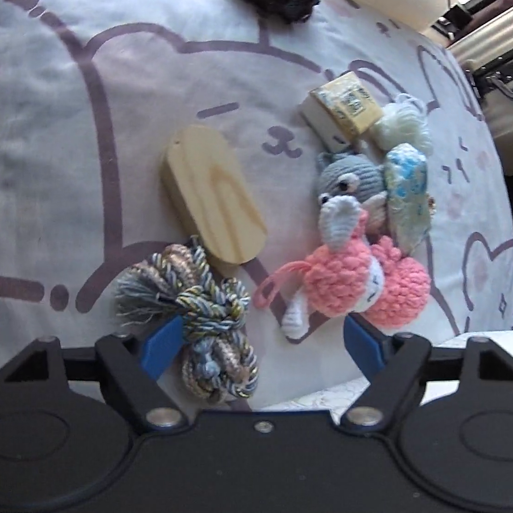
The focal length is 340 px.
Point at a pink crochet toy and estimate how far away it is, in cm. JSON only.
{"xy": [347, 275], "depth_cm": 20.1}
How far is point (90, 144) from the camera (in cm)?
18.8
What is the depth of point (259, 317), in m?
0.219
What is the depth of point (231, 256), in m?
0.194
